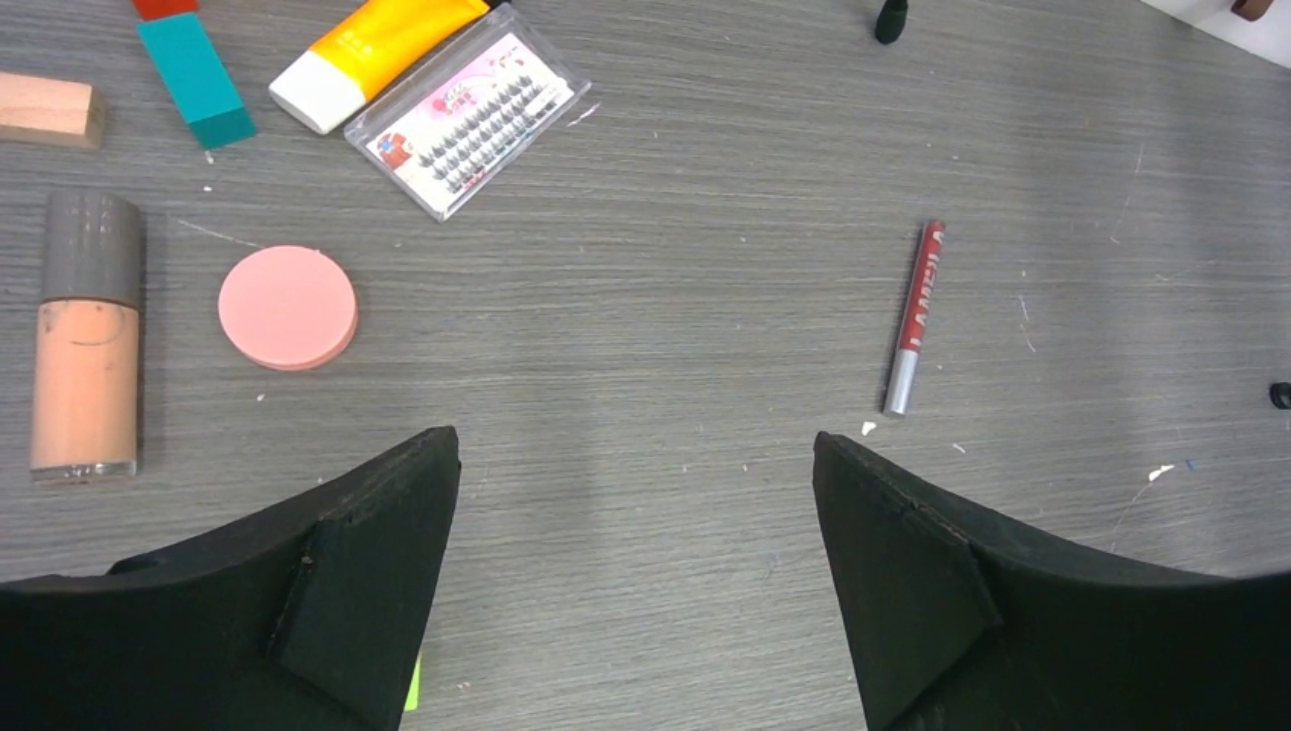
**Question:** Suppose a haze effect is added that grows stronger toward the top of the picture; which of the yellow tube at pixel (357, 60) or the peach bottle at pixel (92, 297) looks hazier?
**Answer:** the yellow tube

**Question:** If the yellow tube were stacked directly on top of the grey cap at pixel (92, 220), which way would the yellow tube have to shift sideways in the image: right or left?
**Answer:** left

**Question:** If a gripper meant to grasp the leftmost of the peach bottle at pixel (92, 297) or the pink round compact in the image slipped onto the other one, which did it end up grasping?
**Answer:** the pink round compact

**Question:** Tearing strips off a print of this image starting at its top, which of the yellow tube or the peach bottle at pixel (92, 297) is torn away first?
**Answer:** the yellow tube

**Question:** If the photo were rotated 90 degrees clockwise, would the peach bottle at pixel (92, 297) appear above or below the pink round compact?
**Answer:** above

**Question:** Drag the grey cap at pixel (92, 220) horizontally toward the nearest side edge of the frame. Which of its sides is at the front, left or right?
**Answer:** left

